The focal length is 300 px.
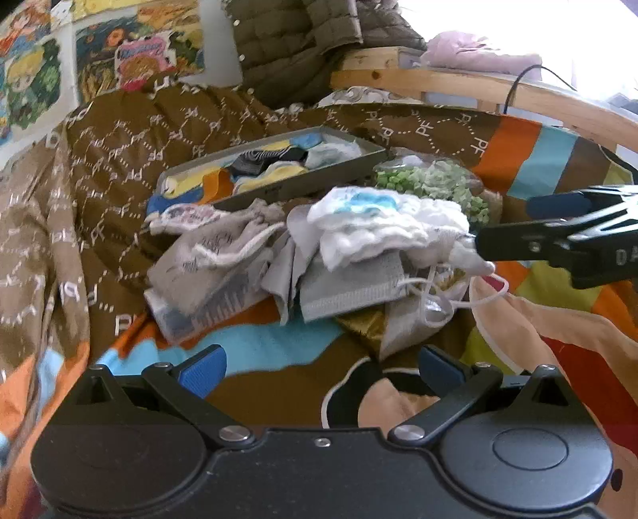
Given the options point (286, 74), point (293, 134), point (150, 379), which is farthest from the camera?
point (286, 74)

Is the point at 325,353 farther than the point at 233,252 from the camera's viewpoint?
No

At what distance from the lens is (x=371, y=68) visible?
0.669m

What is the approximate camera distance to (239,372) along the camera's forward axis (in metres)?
0.188

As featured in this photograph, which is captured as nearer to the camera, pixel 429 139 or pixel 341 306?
pixel 341 306

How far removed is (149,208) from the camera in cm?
37.3

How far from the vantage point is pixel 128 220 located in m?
0.354

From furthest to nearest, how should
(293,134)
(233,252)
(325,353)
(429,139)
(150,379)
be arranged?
(293,134) → (429,139) → (233,252) → (325,353) → (150,379)

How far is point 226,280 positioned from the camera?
0.226m

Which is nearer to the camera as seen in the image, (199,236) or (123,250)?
(199,236)

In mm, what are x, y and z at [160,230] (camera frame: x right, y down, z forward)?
(-184, -50, 298)

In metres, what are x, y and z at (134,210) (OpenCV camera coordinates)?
(-0.281, -0.096, 0.373)

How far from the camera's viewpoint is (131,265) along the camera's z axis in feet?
0.937

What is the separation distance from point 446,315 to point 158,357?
211mm

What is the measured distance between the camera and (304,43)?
719 millimetres

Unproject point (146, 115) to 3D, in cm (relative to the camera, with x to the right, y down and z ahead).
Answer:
(-41.7, -37.6, 53.6)

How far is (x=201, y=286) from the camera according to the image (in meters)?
0.213

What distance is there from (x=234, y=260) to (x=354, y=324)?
10.3 centimetres

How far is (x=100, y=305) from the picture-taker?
22.1 cm

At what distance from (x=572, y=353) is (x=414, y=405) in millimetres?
138

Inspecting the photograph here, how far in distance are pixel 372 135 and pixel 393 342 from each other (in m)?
0.435

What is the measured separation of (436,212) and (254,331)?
168 millimetres

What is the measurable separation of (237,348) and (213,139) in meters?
0.553
